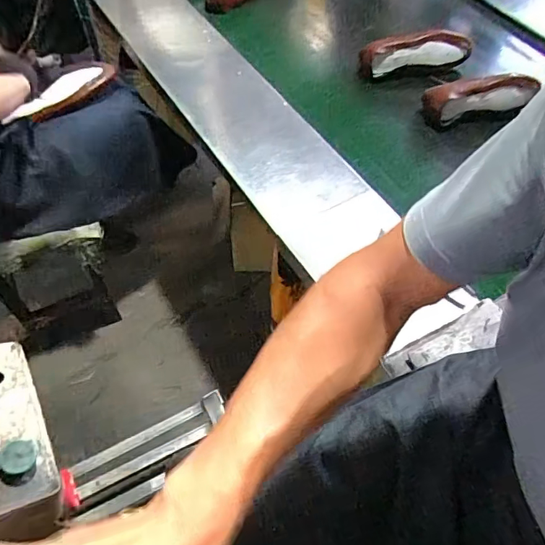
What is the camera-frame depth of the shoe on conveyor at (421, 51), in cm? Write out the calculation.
Opposite edges: (358, 61), (472, 43)
Actual span parallel to the image plane ≈ 28.8 cm
Apparent span = sqrt((472 - 358)^2 + (61 - 43)^2) = 115 px
Focal length ≈ 470 px
Depth = focal length * actual span / apparent span = 470 * 28.8 / 115 = 117.7 cm
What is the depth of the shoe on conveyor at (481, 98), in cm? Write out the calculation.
Opposite edges: (422, 112), (540, 81)
Actual span parallel to the image plane ≈ 28.2 cm
Apparent span = sqrt((540 - 422)^2 + (112 - 81)^2) = 122 px
Depth = focal length * actual span / apparent span = 470 * 28.2 / 122 = 108.6 cm
